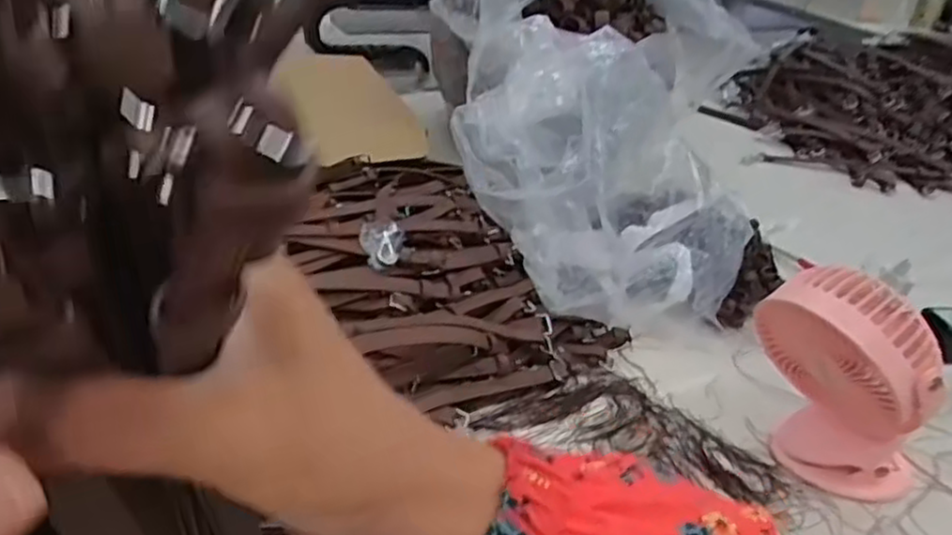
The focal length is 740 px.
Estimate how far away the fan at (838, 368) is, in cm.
60.2
